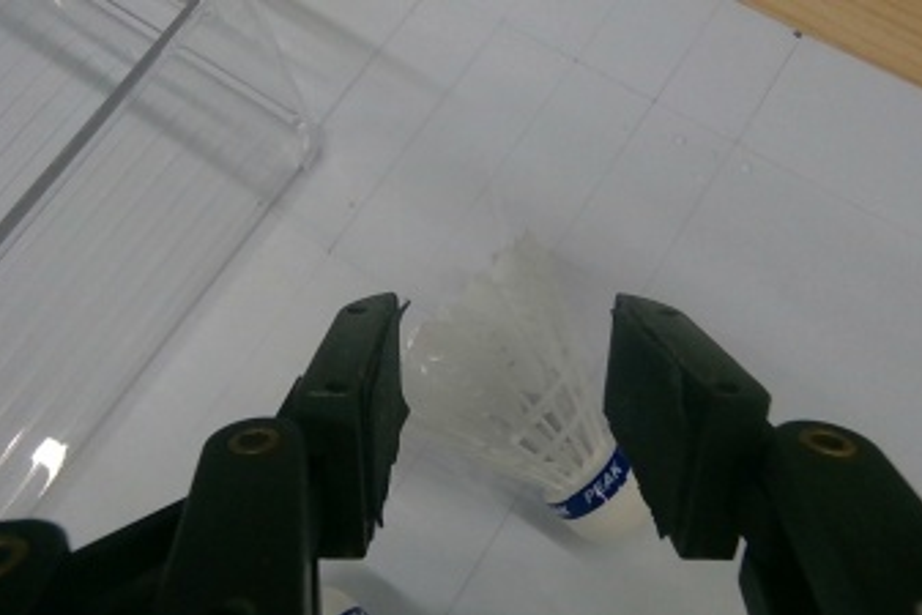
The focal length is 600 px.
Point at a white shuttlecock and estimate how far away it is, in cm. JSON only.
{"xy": [493, 378], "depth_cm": 13.4}
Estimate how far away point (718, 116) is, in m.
0.197
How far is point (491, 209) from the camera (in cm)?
19.3
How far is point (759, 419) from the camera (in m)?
0.072
